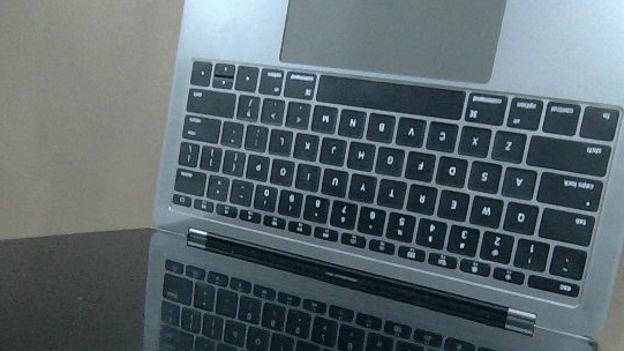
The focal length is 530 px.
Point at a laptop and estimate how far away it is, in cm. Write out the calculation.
Location: (405, 141)
Edge pixels: (159, 181), (619, 250)
Apparent size = √((619 - 159)² + (250 - 181)²) = 465 px
Actual size ≈ 30.5 cm
Depth = focal length · actual size / apparent size = 530 · 30.5 / 465 = 34.8 cm
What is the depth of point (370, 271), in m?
0.328
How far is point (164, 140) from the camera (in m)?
0.393
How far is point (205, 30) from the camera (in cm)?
36.8
